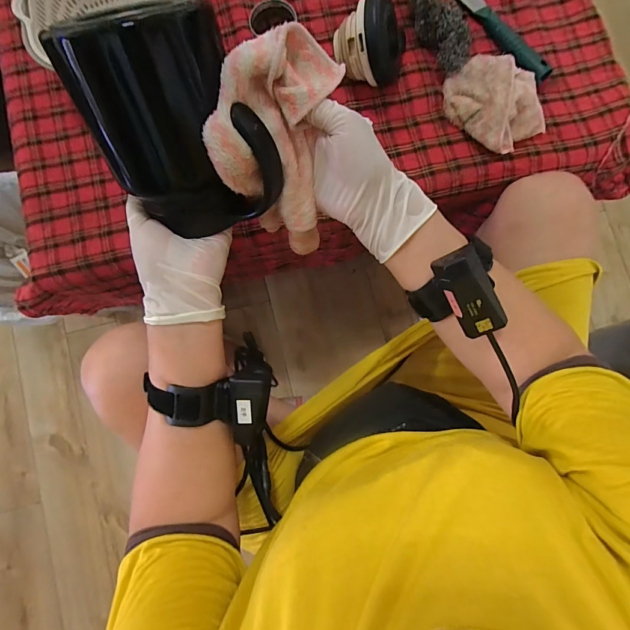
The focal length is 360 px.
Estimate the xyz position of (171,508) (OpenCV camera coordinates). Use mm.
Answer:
(-124, 167, 311)

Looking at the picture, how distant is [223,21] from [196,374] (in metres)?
0.462

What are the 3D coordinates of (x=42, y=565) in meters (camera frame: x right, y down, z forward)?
(-0.616, 0.568, 0.816)

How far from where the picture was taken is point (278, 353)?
0.880m

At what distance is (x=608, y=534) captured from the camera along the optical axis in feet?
0.625

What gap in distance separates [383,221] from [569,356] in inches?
7.60

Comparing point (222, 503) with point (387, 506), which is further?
point (222, 503)

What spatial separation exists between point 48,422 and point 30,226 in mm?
616

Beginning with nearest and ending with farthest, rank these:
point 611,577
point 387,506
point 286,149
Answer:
point 611,577 < point 387,506 < point 286,149

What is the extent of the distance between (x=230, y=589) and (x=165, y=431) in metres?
0.133

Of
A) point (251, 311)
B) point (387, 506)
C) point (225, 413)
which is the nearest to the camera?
point (387, 506)

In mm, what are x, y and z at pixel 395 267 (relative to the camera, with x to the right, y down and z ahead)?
(73, -43, 328)

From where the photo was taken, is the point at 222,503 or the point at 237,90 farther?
the point at 222,503

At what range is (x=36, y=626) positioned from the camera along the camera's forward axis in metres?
0.796

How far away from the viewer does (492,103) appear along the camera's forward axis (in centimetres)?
42.2

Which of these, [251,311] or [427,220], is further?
[251,311]

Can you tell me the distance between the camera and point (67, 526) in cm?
82.7

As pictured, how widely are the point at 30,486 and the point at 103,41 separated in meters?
0.983

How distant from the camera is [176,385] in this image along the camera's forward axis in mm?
304

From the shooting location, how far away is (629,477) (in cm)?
20.7

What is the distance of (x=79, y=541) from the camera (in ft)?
2.719

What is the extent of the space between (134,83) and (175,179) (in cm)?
7.2

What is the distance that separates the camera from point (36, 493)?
2.762 feet
